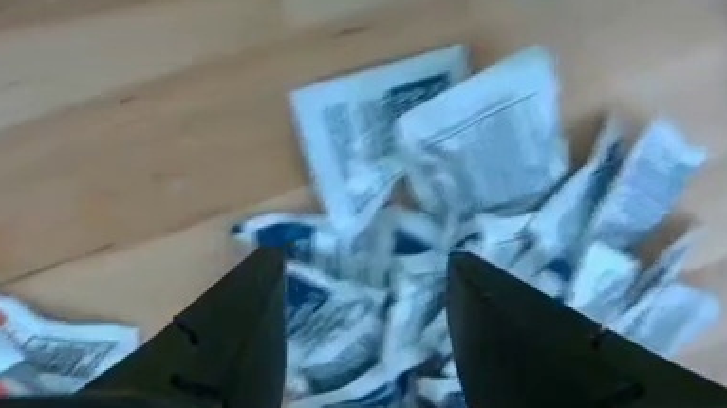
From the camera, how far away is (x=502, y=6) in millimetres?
166

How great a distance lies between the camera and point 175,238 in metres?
0.170

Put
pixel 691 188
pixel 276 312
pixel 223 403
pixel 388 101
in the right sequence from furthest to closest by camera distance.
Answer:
1. pixel 691 188
2. pixel 388 101
3. pixel 276 312
4. pixel 223 403

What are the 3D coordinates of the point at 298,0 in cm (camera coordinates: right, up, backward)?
(-1.6, 5.0, -14.9)

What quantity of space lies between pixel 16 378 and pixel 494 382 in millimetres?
144

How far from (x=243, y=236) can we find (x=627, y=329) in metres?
0.137

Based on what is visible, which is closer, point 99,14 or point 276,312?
point 276,312

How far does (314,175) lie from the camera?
170 mm

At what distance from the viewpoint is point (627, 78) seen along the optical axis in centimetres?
19.0

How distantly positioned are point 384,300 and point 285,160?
4.9 centimetres

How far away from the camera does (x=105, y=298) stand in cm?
17.2

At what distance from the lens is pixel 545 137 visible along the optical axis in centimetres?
17.4

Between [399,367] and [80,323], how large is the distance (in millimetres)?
93

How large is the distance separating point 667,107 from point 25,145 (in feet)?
0.618

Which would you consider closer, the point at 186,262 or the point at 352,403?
the point at 186,262

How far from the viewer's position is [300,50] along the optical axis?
0.509 ft

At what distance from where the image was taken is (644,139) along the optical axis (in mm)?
189

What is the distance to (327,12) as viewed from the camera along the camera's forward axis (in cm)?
15.3

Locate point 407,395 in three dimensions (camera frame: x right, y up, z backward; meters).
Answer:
(0.013, -0.061, -0.202)

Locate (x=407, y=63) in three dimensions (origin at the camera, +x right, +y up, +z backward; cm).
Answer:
(1.1, 3.7, -16.3)

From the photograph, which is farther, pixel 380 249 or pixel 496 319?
pixel 380 249

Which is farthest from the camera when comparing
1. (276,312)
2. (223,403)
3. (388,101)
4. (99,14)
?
(388,101)

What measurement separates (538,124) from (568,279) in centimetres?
5.2
